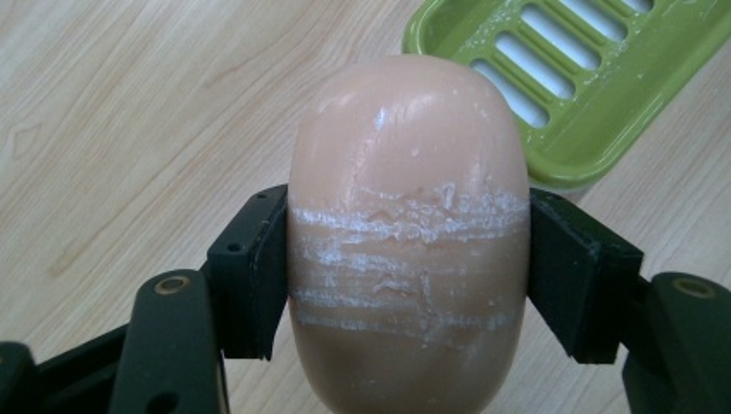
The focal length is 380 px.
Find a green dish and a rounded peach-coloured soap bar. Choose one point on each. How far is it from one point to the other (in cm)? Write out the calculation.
Green dish: pixel (633, 56), depth ≈ 15.7 cm
Rounded peach-coloured soap bar: pixel (409, 223), depth ≈ 6.9 cm
Gap across the image ≈ 12.5 cm
Depth gap = 15.7 - 6.9 = 8.8 cm
Distance = sqrt(gap across the image^2 + depth gap^2) = sqrt(12.5^2 + 8.8^2) = 15.3 cm
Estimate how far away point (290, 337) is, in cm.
16.8
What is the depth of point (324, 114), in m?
0.076
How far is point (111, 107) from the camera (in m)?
0.187
